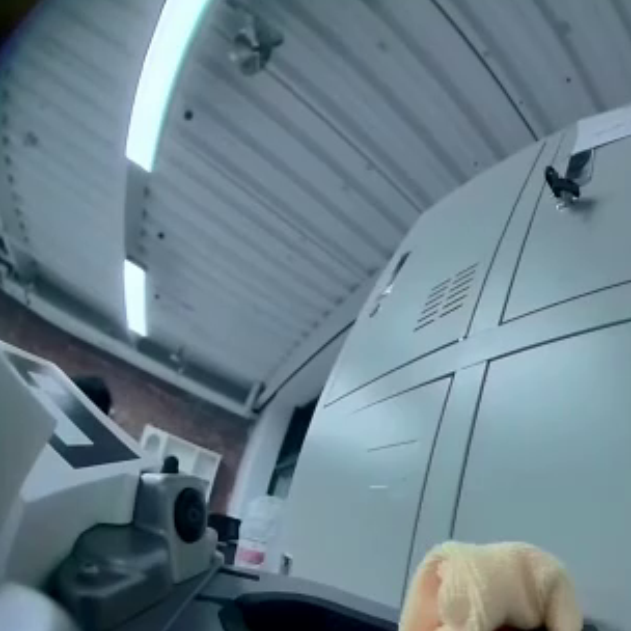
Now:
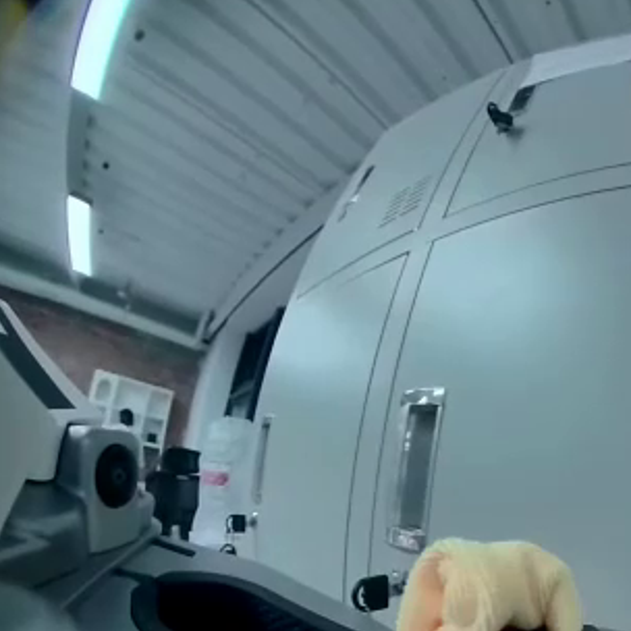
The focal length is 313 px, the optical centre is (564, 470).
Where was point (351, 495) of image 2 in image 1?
out of view
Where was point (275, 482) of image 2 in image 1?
hidden
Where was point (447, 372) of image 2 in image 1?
hidden
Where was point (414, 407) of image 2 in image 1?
out of view
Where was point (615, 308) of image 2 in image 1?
out of view
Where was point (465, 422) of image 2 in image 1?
out of view
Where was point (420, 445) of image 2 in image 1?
out of view
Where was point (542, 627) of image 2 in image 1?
on the gripper
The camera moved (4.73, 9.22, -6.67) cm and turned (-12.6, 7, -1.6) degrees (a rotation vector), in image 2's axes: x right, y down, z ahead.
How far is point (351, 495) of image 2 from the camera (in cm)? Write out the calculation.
Same point in image 1: out of view, so can't triangulate
Estimated depth ≈ 21.6 cm
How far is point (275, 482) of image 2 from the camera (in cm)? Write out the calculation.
Same point in image 1: hidden, so can't triangulate
Estimated depth ≈ 27.5 cm
